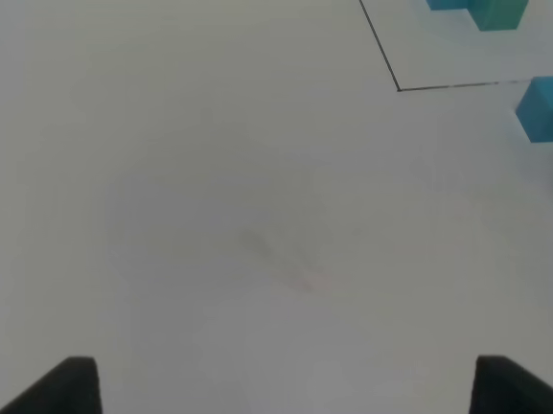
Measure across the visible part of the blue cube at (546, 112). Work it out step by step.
Actual size ≈ 5.5 cm
Endpoints: (546, 77), (546, 142)
Size in the image = 142 - 77 = 65 px
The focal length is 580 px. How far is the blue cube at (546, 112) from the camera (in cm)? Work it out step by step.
Depth = focal length * actual size / size in the image = 580 * 5.5 / 65 = 49.1 cm
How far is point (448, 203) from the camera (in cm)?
46.0
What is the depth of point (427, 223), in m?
0.445
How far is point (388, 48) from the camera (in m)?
0.568
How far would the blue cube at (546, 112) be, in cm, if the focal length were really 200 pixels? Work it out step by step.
Depth = focal length * actual size / size in the image = 200 * 5.5 / 65 = 16.9 cm
